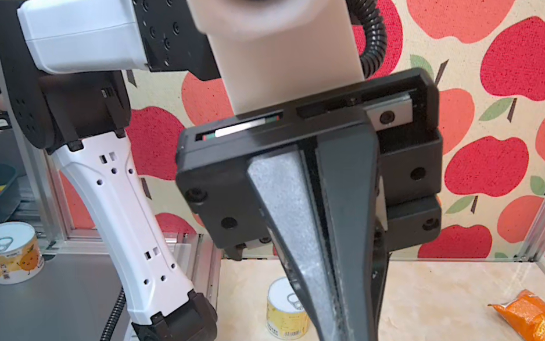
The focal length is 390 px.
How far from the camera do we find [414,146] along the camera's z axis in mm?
150

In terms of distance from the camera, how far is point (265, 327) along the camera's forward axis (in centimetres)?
62.8

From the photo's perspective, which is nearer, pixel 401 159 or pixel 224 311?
pixel 401 159

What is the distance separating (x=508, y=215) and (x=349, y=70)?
846 millimetres

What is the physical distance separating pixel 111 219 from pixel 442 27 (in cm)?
56.1

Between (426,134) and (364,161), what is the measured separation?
0.043 m

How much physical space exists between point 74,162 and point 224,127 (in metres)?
0.307

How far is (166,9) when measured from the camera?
24.7 centimetres

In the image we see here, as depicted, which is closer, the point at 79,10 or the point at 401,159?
the point at 401,159

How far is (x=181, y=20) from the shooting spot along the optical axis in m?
0.240

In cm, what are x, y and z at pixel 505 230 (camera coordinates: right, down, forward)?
(54.7, 13.0, 83.9)

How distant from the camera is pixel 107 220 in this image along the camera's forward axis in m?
0.426

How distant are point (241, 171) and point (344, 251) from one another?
49 millimetres

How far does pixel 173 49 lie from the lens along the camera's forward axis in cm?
25.6

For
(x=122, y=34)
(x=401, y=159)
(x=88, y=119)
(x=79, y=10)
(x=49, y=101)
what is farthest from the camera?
(x=88, y=119)

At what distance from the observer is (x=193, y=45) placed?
9.45 inches

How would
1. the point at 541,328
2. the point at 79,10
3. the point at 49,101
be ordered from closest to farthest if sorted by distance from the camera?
the point at 79,10 → the point at 49,101 → the point at 541,328

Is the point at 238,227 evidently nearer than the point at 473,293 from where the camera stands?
Yes

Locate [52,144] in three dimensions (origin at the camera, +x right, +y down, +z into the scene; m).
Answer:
(-0.202, -0.019, 0.405)

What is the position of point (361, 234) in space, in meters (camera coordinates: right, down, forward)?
(0.027, 0.018, 0.113)

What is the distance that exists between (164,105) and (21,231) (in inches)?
11.91

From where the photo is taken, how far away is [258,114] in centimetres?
15.7

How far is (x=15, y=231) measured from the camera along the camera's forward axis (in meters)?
0.699
